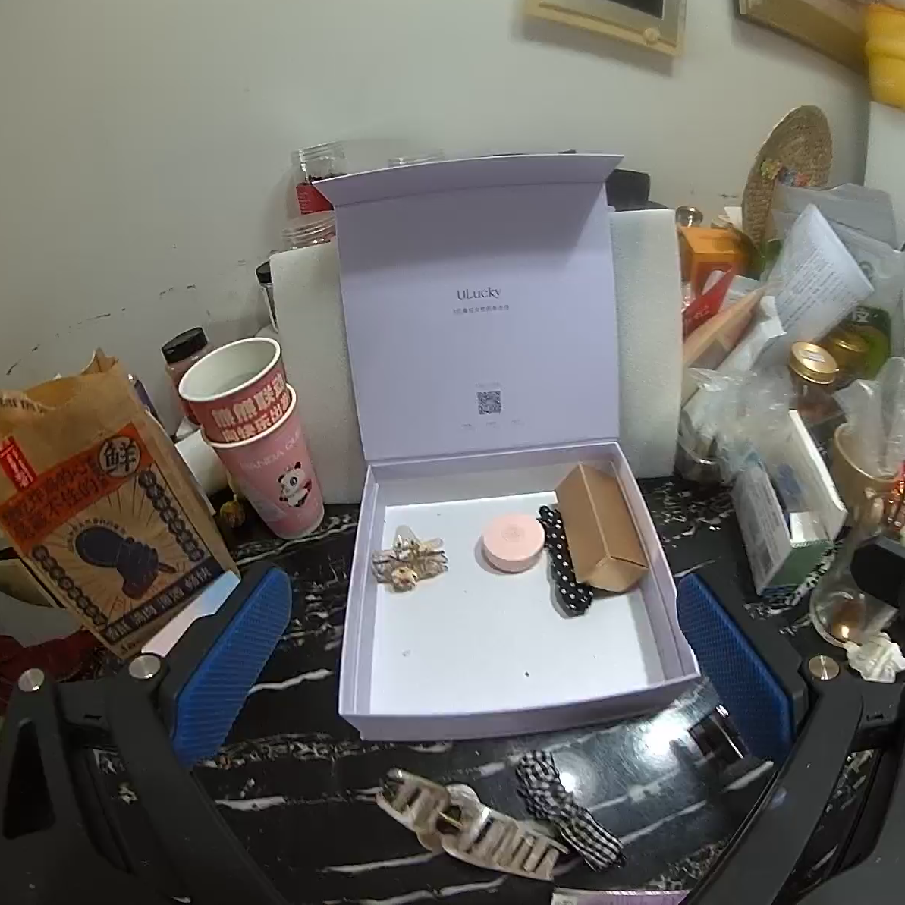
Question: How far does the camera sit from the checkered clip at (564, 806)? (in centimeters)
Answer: 20.3cm

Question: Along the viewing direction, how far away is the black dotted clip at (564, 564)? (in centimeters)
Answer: 34.9cm

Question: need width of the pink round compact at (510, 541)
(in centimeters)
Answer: 5.2cm

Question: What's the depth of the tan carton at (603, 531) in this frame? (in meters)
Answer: 0.331m

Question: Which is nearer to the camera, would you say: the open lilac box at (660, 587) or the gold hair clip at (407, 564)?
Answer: The open lilac box

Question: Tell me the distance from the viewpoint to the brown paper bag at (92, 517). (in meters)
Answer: 0.250m

